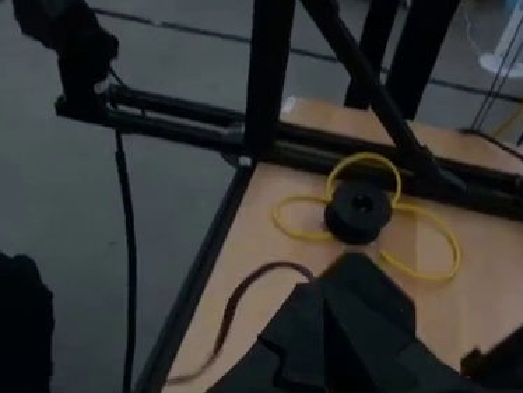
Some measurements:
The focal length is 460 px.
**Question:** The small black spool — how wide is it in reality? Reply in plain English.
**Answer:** It measures about 0.059 metres.

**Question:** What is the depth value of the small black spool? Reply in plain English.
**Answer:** I'd estimate 0.499 metres.

